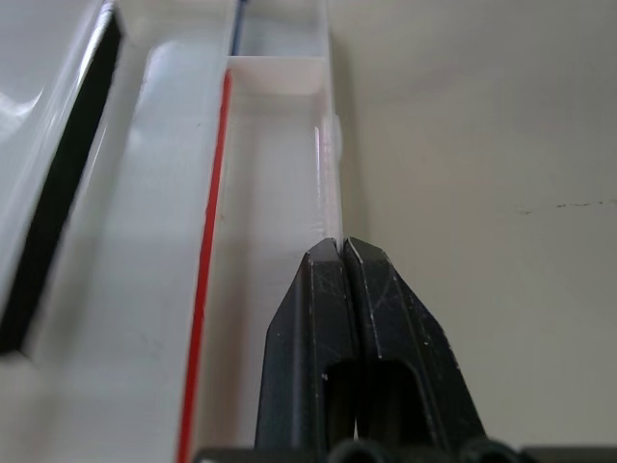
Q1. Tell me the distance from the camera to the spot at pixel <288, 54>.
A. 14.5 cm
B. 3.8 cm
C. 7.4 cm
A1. A

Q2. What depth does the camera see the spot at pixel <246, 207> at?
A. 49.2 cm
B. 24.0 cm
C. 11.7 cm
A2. C

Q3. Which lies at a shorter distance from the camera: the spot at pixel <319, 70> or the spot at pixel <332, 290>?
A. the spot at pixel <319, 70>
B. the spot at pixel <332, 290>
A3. B

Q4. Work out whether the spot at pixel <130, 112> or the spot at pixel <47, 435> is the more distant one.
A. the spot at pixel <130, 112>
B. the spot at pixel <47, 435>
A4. A

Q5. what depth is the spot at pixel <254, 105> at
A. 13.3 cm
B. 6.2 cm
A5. A

